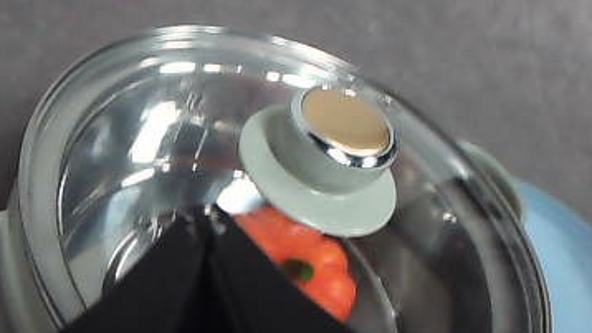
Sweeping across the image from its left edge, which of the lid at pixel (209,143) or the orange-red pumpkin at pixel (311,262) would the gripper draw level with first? The lid
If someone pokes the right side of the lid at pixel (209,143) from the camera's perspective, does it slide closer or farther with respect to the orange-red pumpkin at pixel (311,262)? Farther
